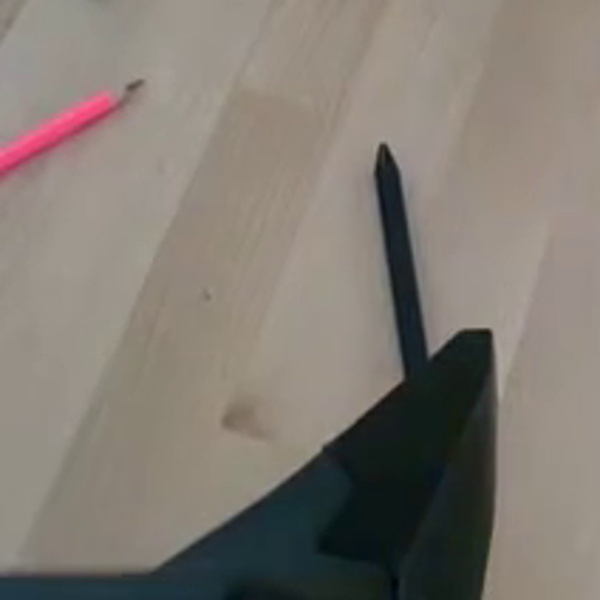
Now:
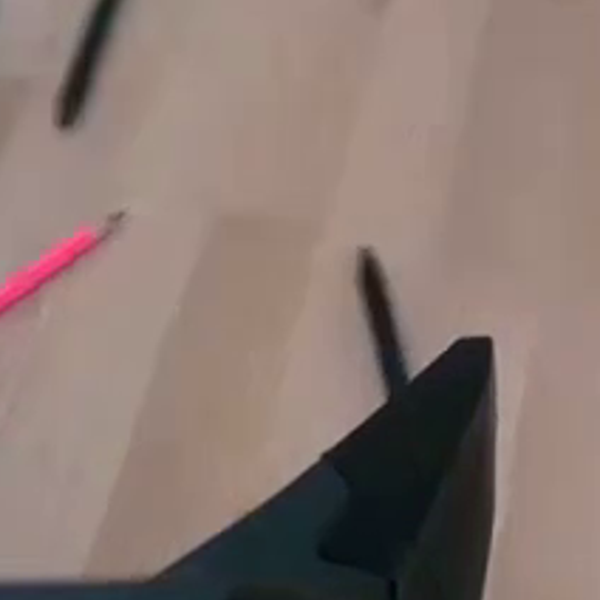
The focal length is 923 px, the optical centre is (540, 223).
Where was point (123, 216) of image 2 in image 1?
[140, 86]
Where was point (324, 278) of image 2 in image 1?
[337, 171]
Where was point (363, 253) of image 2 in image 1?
[380, 150]
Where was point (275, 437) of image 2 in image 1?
[276, 324]
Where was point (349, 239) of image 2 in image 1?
[366, 135]
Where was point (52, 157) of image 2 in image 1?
[72, 17]
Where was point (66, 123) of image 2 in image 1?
out of view
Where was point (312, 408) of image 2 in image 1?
[315, 300]
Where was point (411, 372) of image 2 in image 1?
[418, 275]
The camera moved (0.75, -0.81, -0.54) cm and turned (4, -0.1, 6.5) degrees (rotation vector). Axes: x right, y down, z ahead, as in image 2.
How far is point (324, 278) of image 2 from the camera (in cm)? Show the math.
In image 1: (337, 171)
Lens distortion: small
With the camera's turn undone = (337, 171) rotated by (-4, 0.1, -6.5) degrees = (338, 259)
Shift in y = 259 - 278 = -19 px
Pixels from centre = 259 - 223 = 36 px
Depth = (focal length * move down - pixels from centre * move ahead) / shift = (923 * (-0.81) - 36 * (-0.54)) / (-19) = (-747.63 - (-19.44)) / (-19) = -728.19 / (-19) = 38.3 cm
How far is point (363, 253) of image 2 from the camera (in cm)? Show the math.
In image 1: (380, 150)
Lens distortion: small
With the camera's turn undone = (380, 150) rotated by (-4, 0.1, -6.5) degrees = (378, 233)
Shift in y = 233 - 253 = -20 px
Pixels from centre = 233 - 223 = 10 px
Depth = (focal length * move down - pixels from centre * move ahead) / shift = (923 * (-0.81) - 10 * (-0.54)) / (-20) = (-747.63 - (-5.4)) / (-20) = -742.23 / (-20) = 37.1 cm
